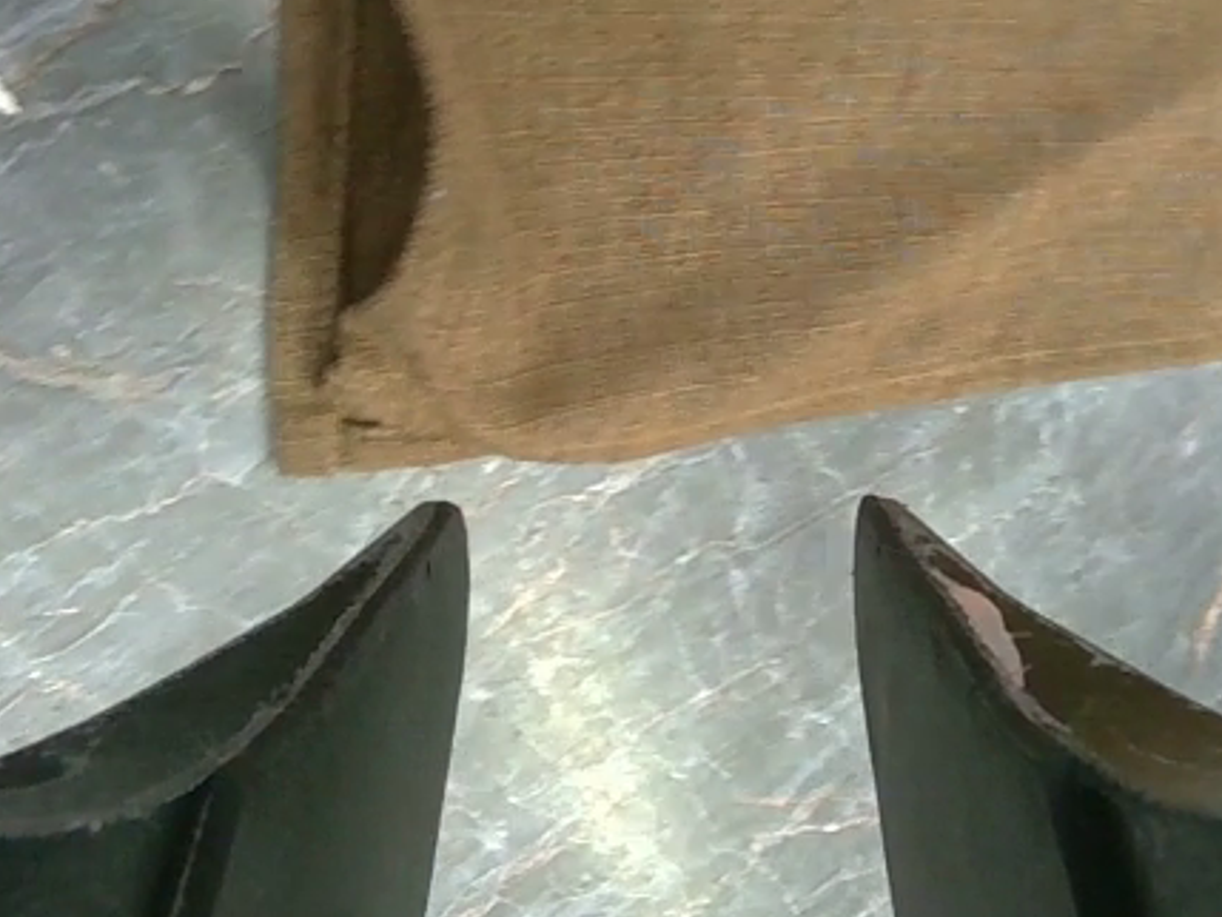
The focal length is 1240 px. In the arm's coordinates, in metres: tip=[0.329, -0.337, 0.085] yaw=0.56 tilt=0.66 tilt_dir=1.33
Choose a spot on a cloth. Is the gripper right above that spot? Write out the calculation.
Cloth: at (924, 38)
Spot straight below the gripper: (447, 321)
Gap right in the image ≈ 0.097 m
Gap up in the image ≈ 0.037 m
Image right, in the arm's axes = (cos(yaw), sin(yaw)) = (cos(0.56), sin(0.56)) = (0.847, 0.531)
Image up, in the arm's axes = (-sin(yaw), cos(yaw)) = (-0.531, 0.847)
Move = gap right · image right + gap up · image up = 0.097 · (0.847, 0.531) + 0.037 · (-0.531, 0.847) = (0.063, 0.083) m
Goal = tip + move = (0.329, -0.337) + (0.063, 0.083) = (0.392, -0.254) m
Length of the move = √(0.063² + 0.083²) = 0.104 m
Lined up (within 0.02 m)? 0.104 ≥ 0.02, so no
